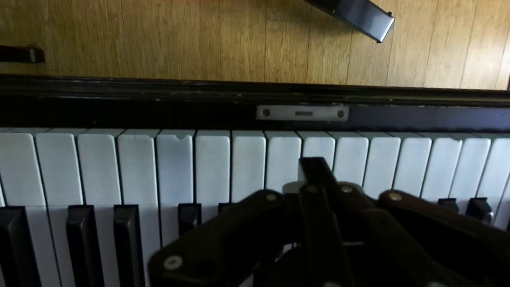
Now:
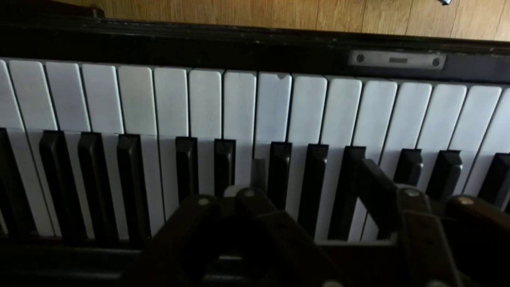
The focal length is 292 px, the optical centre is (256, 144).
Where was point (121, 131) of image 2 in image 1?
[2, 204]
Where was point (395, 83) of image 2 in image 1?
[299, 138]
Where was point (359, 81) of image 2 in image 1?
[263, 137]
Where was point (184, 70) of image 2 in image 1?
[71, 134]
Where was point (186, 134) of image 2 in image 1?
[80, 202]
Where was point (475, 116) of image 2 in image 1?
[381, 165]
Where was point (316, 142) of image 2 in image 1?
[227, 201]
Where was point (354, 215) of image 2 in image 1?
hidden
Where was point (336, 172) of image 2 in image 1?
hidden
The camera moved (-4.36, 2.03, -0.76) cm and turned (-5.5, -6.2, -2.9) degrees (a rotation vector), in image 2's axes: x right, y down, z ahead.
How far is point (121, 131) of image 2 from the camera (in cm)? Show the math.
Match in image 1: (2, 204)
Lens distortion: small
With the camera's turn undone = (2, 204) rotated by (5.5, 6.2, 2.9) degrees = (54, 161)
Shift in x = 54 - 121 = -67 px
Pixels from centre = 54 - 256 = -202 px
Depth = (focal length * move right - pixels from centre * move ahead) / shift = (292 * (-4.36) - (-202) * (-0.76)) / (-67) = (-1273.12 - 153.52) / (-67) = -1426.64 / (-67) = 21.3 cm
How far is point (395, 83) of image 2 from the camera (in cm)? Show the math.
Match in image 1: (299, 138)
Lens distortion: small
With the camera's turn undone = (299, 138) rotated by (5.5, 6.2, 2.9) degrees = (333, 112)
Shift in x = 333 - 395 = -62 px
Pixels from centre = 333 - 256 = 77 px
Depth = (focal length * move right - pixels from centre * move ahead) / shift = (292 * (-4.36) - 77 * (-0.76)) / (-62) = (-1273.12 - (-58.52)) / (-62) = -1214.6 / (-62) = 19.6 cm
